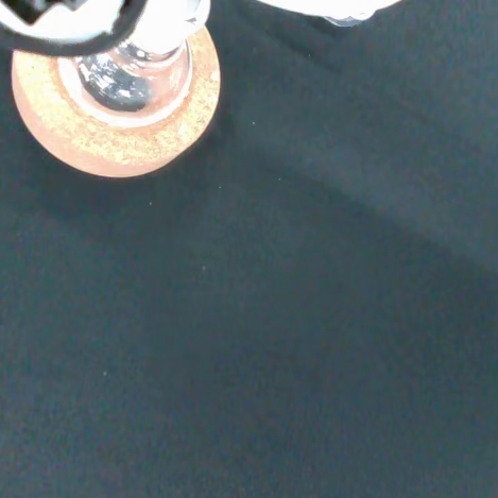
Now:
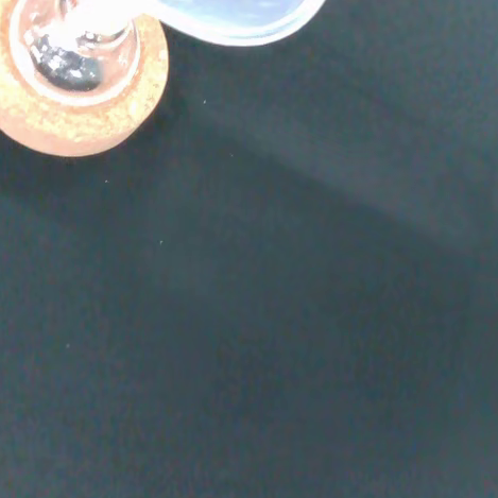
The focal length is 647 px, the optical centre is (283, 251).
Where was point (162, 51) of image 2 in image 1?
[215, 72]
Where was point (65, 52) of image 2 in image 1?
[114, 71]
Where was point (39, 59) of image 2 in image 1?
[88, 78]
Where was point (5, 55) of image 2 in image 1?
[53, 73]
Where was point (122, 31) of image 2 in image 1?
[175, 50]
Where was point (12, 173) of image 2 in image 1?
[55, 194]
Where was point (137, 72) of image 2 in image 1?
[188, 93]
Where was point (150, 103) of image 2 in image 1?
[200, 126]
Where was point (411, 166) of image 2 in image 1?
[464, 194]
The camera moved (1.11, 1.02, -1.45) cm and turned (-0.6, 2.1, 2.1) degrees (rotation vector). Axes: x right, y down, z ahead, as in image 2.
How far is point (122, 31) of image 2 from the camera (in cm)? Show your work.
Match in image 1: (175, 50)
Lens distortion: small
Without the rotation = (175, 50) rotated by (0.6, -2.1, -2.1) degrees = (143, 46)
Shift in x = 143 - 122 = 21 px
Pixels from centre = 143 - 283 = -140 px
Depth = (focal length × move right - pixels from centre × move ahead) / shift = (647 × 1.11 - (-140) × (-1.45)) / 21 = (718.17 - 203) / 21 = 515.17 / 21 = 24.5 cm
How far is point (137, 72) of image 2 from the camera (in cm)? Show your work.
Match in image 1: (188, 93)
Lens distortion: small
Without the rotation = (188, 93) rotated by (0.6, -2.1, -2.1) degrees = (157, 89)
Shift in x = 157 - 137 = 20 px
Pixels from centre = 157 - 283 = -126 px
Depth = (focal length × move right - pixels from centre × move ahead) / shift = (647 × 1.11 - (-126) × (-1.45)) / 20 = (718.17 - 182.7) / 20 = 535.47 / 20 = 26.8 cm
